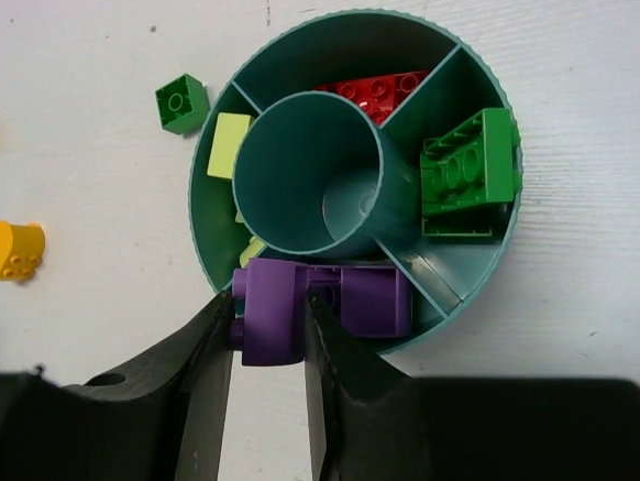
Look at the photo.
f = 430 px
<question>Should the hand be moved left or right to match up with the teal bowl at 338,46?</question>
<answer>right</answer>
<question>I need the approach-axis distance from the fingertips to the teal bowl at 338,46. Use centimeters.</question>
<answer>12.5 cm</answer>
